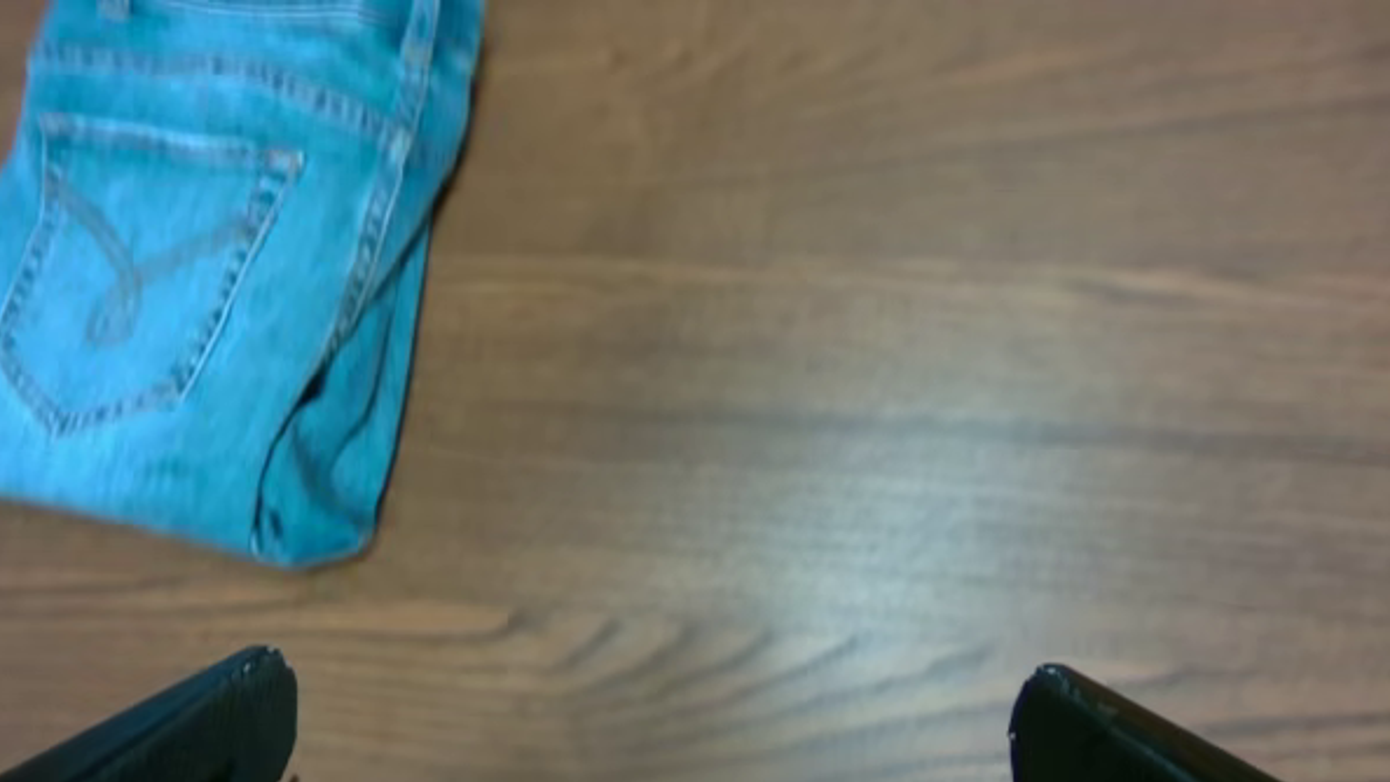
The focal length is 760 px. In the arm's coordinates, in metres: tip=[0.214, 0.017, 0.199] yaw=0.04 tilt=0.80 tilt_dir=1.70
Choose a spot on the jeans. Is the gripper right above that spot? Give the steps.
Jeans: at (160, 335)
Spot straight below the gripper: (702, 693)
Offset right in the image ≈ -0.228 m
Offset up in the image ≈ 0.139 m
Image right, in the arm's axes = (cos(yaw), sin(yaw)) = (cos(0.04), sin(0.04)) = (0.999, 0.040)
Image up, in the arm's axes = (-sin(yaw), cos(yaw)) = (-0.040, 0.999)
Move = offset right × image right + offset up × image up = -0.228 × (0.999, 0.040) + 0.139 × (-0.040, 0.999) = (-0.233, 0.130) m
New position = tip + move = (0.214, 0.017) + (-0.233, 0.130) = (-0.019, 0.147) m
Distance to move = √((-0.233)² + 0.130²) = 0.267 m
Lined up (within 0.02 m)? 0.267 ≥ 0.02, so no
